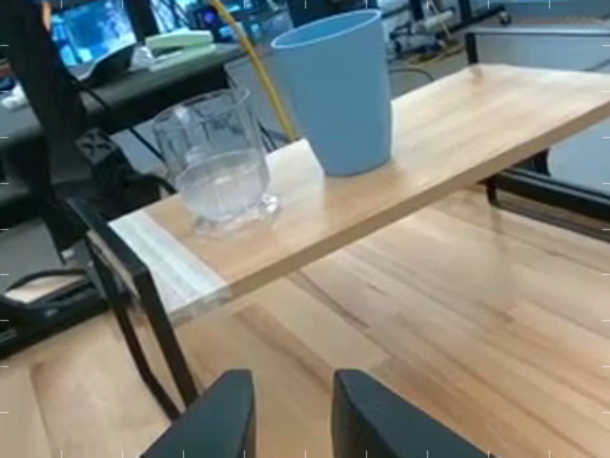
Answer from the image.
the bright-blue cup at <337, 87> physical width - 0.072 m
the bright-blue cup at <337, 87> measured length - 0.115 m
